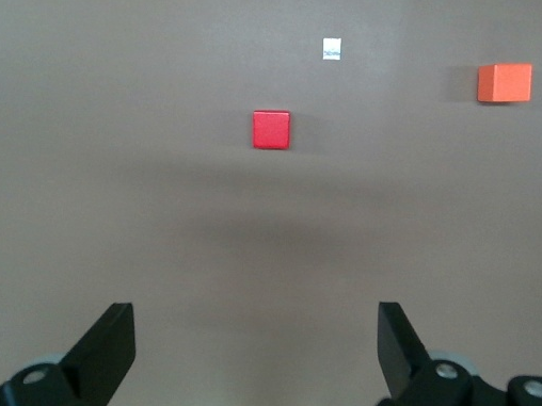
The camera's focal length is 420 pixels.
remaining stroke from fingertips to the red block at column 272, row 128 ... 403 millimeters.
Vertical direction from the gripper's centerline to the red block at column 272, row 128 in wrist view ... Up.
